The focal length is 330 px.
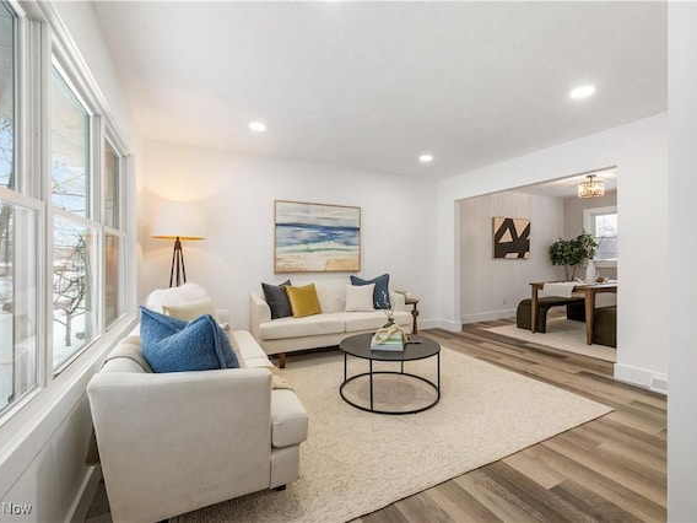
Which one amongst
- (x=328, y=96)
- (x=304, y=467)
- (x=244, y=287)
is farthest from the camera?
(x=244, y=287)

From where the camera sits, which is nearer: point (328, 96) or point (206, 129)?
point (328, 96)

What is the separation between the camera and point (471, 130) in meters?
3.38

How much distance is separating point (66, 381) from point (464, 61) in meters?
2.80

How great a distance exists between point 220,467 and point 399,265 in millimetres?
4140

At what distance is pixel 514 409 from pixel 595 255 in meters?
5.77

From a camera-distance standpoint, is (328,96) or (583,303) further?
(583,303)

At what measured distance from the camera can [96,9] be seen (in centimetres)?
181

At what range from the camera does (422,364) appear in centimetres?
359

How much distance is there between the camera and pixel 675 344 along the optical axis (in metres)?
0.80

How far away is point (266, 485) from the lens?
1517 mm

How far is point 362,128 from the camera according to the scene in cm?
337

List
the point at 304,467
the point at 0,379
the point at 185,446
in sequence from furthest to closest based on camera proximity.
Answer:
the point at 304,467, the point at 185,446, the point at 0,379

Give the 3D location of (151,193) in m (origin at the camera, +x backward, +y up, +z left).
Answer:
(-3.76, 0.76, 2.18)

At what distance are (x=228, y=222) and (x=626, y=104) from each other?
412cm

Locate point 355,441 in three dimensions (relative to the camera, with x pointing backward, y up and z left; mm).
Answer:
(-2097, -1126, -45)

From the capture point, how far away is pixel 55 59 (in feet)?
5.08

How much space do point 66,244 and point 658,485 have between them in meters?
3.21

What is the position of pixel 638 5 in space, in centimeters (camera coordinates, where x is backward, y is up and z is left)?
(-168, 131, -149)

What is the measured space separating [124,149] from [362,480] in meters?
3.09

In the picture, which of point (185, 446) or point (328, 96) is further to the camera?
point (328, 96)

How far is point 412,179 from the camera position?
17.6 feet

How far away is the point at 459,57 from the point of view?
7.06 ft
